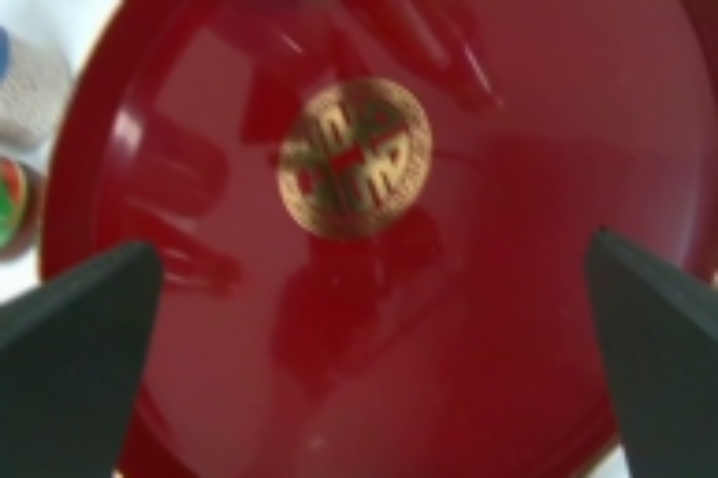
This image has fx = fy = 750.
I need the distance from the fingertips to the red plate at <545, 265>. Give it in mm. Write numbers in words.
one hundred twenty-eight millimetres
